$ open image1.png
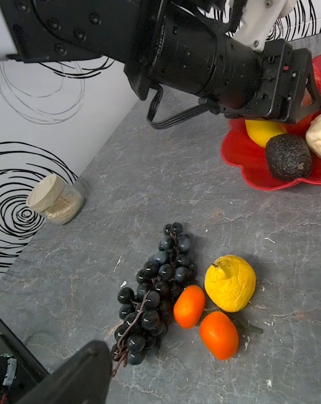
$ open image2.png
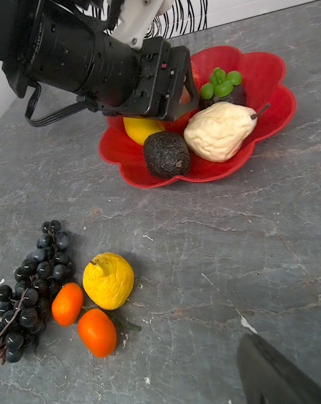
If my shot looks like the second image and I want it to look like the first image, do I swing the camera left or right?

Left

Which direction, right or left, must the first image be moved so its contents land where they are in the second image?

Left

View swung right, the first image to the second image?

Yes

